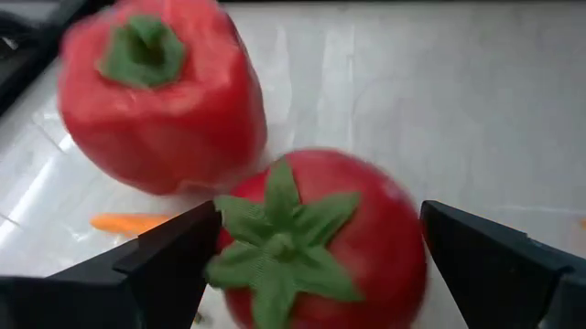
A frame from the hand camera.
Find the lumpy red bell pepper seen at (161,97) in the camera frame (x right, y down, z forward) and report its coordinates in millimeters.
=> (-44, -23, 97)
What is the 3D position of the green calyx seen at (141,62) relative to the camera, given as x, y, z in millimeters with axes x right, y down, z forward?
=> (-51, -35, 98)
